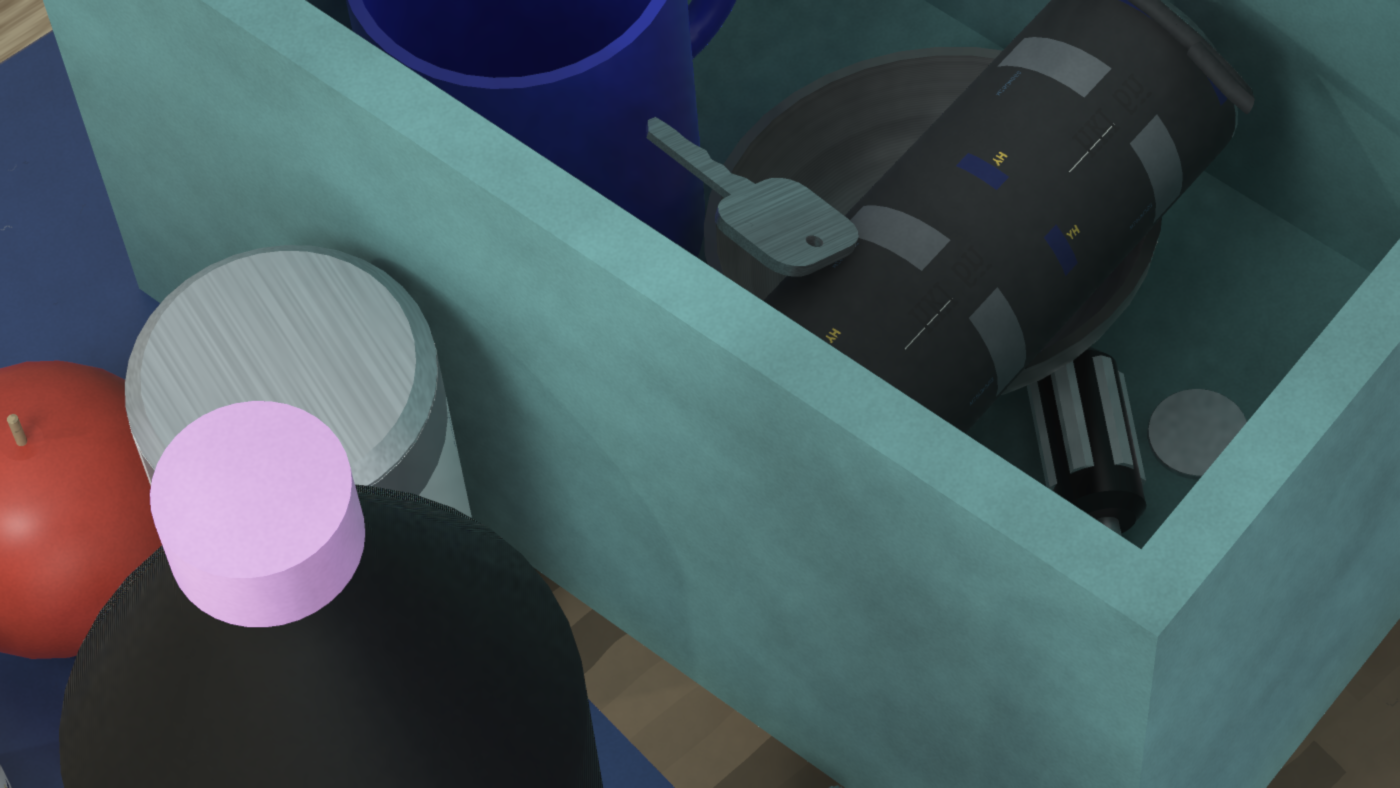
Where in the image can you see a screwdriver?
[1090,439]

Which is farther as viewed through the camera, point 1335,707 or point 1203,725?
point 1335,707

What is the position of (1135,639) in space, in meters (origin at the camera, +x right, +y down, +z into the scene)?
(0.081, 0.046, 0.704)

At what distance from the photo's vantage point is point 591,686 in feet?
2.908

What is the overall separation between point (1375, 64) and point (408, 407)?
0.241 meters

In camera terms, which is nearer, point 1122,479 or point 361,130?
point 361,130

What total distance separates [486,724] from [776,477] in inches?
6.78

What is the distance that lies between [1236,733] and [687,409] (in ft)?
0.460

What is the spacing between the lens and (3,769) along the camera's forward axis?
883 mm

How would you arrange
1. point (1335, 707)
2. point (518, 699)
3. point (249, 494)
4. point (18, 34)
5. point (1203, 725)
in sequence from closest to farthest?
point (249, 494) → point (518, 699) → point (1203, 725) → point (1335, 707) → point (18, 34)

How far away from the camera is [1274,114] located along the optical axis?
0.906m

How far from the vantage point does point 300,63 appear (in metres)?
0.772

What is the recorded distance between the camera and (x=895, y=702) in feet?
2.656

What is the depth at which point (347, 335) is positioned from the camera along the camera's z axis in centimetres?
79.5

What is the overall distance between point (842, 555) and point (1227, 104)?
6.57 inches

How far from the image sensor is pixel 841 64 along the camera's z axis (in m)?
0.969

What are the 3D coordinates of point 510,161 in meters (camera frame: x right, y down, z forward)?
(-0.038, -0.047, 0.757)

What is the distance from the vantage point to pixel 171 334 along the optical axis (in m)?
0.797

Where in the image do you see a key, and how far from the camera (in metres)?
[765,211], 0.828 metres
